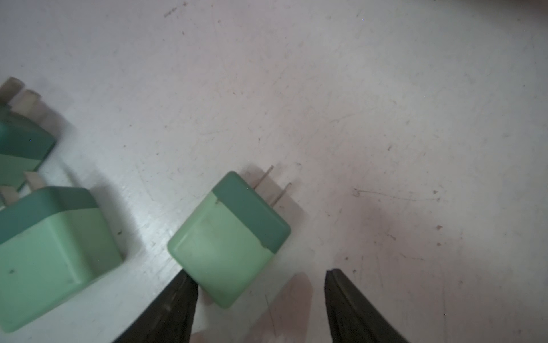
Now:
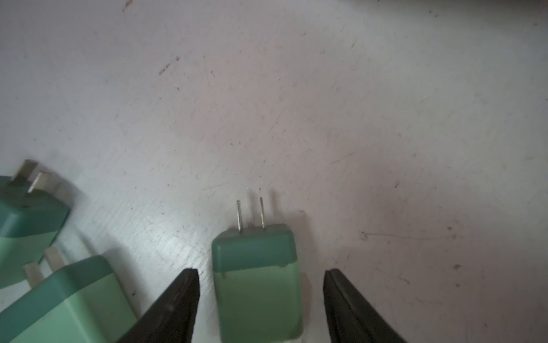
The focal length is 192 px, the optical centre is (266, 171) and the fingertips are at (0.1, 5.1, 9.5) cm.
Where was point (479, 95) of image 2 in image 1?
[467, 75]
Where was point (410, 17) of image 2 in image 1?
out of view
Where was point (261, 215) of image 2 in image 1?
[260, 171]
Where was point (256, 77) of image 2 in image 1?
[263, 32]
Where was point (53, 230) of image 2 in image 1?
[36, 159]
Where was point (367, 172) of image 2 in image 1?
[363, 133]
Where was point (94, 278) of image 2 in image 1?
[79, 206]
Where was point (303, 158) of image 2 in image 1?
[303, 114]
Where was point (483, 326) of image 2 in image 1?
[459, 283]
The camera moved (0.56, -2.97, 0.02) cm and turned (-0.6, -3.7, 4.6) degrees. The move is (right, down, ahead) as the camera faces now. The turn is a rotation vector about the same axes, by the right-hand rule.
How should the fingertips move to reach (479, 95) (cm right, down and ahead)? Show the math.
In image 1: (467, 75)
Lens distortion: small
Corrected for the turn = (467, 75) rotated by (0.6, 3.7, -4.6) degrees = (487, 48)
Disparity in y = 48 − 95 = -47 px
Pixels from centre = 48 − 171 = -123 px
Depth = (focal length × move down − pixels from centre × move ahead) ÷ disparity = (192 × (-2.97) − (-123) × 0.02) ÷ (-47) = (-570.24 − (-2.46)) ÷ (-47) = -567.78 ÷ (-47) = 12.1 cm
Right of the camera ≈ 13.5 cm
Down from the camera ≈ -4.5 cm
From the fingertips = (right, down, depth) − fingertips = (13.5, -4.5, 12.1) − (0.1, 5.1, 9.5) = (13.4, -9.6, 2.6) cm
Between the fingers? no
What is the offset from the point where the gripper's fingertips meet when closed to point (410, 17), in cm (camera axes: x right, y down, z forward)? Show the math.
In image 1: out of view, so can't triangulate
Depth ≈ 13.3 cm
Right of the camera ≈ 10.1 cm
Down from the camera ≈ -10.0 cm
From the fingertips = (right, down, depth) − fingertips = (10.1, -10.0, 13.3) − (0.1, 5.1, 9.5) = (10.0, -15.1, 3.8) cm
Between the fingers? no
